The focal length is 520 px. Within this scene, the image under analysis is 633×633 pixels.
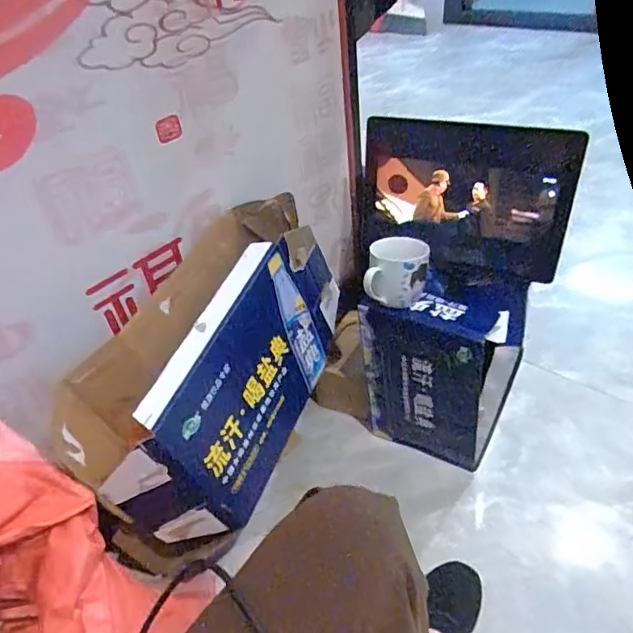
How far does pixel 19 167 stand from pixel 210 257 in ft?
0.885

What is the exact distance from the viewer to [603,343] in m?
1.117

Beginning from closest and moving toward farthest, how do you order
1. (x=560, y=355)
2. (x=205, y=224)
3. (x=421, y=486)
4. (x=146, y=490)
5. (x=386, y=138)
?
(x=146, y=490) → (x=205, y=224) → (x=386, y=138) → (x=421, y=486) → (x=560, y=355)

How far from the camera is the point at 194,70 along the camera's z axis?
635mm

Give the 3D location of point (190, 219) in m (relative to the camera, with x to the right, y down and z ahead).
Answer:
(-0.170, -0.132, 0.703)

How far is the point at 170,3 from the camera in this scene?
58.8cm

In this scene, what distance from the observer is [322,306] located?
0.877 m

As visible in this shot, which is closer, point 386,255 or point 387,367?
point 386,255

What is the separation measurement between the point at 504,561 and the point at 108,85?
0.841 meters

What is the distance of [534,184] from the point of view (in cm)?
74.0

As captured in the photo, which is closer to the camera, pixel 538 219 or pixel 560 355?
pixel 538 219

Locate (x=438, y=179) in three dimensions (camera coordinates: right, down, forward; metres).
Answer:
(0.187, -0.211, 0.800)

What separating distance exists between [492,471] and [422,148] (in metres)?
0.555

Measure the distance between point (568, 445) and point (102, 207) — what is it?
851mm

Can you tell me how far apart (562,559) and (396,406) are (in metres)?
0.337

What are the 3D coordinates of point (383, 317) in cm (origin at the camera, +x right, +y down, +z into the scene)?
(10.1, 0.2, 77.7)

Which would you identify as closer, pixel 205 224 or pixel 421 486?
pixel 205 224

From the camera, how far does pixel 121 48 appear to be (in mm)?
564

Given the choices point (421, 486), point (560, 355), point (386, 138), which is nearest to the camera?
point (386, 138)

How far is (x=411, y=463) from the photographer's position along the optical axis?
0.924m

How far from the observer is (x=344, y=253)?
3.304 feet

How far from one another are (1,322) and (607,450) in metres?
0.956

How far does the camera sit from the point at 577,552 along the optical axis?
798 millimetres
